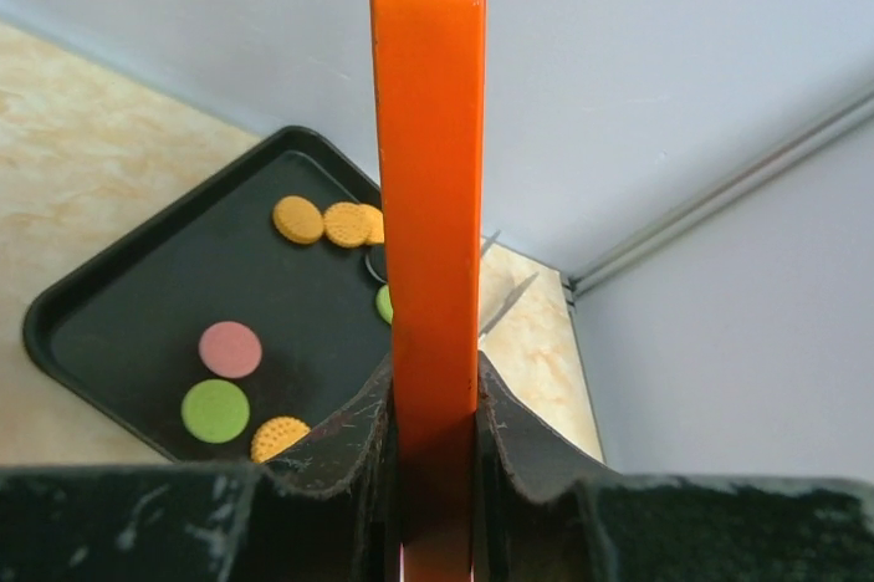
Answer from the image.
If the orange cookie near x=297, y=218 marks the destination, how far should the black tray near x=203, y=267 travel left/right, up/down and forward/back as the camera sees it?
Answer: right by 54 millimetres / up by 49 millimetres / forward by 75 millimetres
Is the orange cookie too big across to fit between gripper fingers set to 22 millimetres? (Y/N)
Answer: Y
